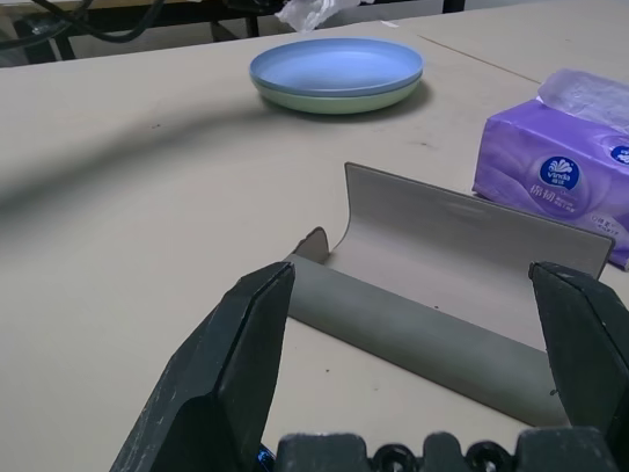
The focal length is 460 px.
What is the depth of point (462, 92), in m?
0.534
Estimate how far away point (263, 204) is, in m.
0.334
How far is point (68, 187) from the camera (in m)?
0.348
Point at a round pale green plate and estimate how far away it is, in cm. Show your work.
Pixel: (320, 106)
Edge pixels: (267, 99), (407, 97)
Size in pixels = sqrt((407 - 267)**2 + (99 - 97)**2) = 140 px
Physical size ~ 14.6 cm
Distance = focal length * physical size / size in pixels = 460 * 14.6 / 140 = 48.0 cm
